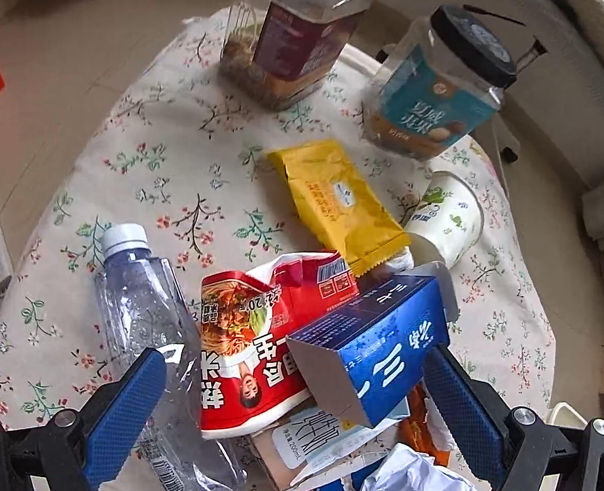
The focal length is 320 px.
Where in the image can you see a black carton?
I can't find the black carton in this picture.
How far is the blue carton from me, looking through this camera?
About 16.5 cm.
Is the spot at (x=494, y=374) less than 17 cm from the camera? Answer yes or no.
No.
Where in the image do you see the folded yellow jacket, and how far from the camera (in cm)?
I don't see the folded yellow jacket anywhere in the frame.
